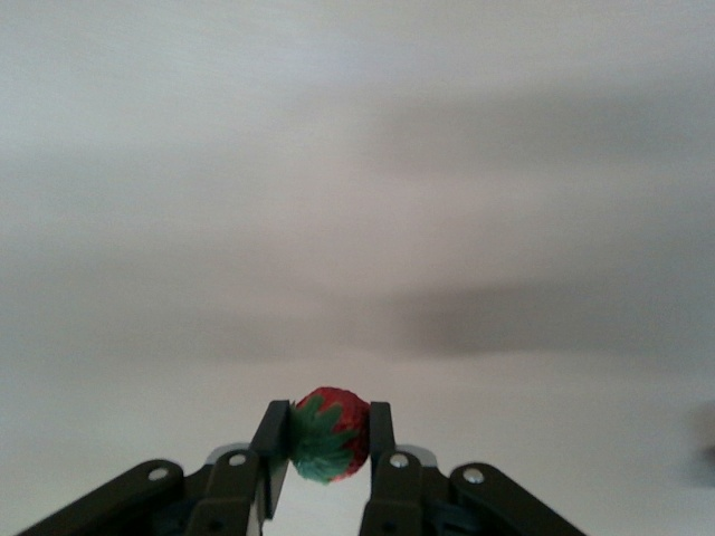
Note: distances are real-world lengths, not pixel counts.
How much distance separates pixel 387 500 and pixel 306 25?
0.19m

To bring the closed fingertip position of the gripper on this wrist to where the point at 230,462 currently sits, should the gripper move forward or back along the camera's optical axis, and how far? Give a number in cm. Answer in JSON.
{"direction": "back", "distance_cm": 4.8}

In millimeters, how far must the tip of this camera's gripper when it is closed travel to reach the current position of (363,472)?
153

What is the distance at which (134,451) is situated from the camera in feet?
1.05

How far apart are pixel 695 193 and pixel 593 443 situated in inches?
6.00

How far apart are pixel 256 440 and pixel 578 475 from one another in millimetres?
229

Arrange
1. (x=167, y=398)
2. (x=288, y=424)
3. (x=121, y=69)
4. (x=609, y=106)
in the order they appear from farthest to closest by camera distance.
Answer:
(x=167, y=398) → (x=121, y=69) → (x=609, y=106) → (x=288, y=424)

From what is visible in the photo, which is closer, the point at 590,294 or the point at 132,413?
the point at 590,294

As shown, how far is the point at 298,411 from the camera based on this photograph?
5.80 inches

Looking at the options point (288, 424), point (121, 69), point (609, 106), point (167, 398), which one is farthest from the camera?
point (167, 398)

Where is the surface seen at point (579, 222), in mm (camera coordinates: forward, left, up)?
(207, -105, 23)

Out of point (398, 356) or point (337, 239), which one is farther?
point (398, 356)

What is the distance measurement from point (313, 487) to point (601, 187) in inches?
10.43

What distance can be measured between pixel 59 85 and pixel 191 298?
12.9 centimetres

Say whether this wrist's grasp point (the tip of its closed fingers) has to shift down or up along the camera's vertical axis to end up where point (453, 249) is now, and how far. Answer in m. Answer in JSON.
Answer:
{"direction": "up", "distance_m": 0.070}

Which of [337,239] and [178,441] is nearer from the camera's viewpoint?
[337,239]

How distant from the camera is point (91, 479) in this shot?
1.122ft

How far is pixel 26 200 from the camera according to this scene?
0.25 meters

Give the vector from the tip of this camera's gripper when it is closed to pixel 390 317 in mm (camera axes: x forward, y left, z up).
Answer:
(79, -28, 33)

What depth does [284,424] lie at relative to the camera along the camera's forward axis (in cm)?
14.6

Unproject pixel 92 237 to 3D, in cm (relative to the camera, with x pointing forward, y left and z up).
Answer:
(25.1, 15.7, 1.9)

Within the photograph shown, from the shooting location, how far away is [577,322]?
0.23 metres

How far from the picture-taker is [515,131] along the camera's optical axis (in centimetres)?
19.5

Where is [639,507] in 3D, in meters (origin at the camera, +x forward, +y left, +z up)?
(0.270, -0.176, -0.150)

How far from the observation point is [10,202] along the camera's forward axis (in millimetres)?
251

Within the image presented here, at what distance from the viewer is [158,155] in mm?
225

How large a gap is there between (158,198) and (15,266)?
11.8 cm
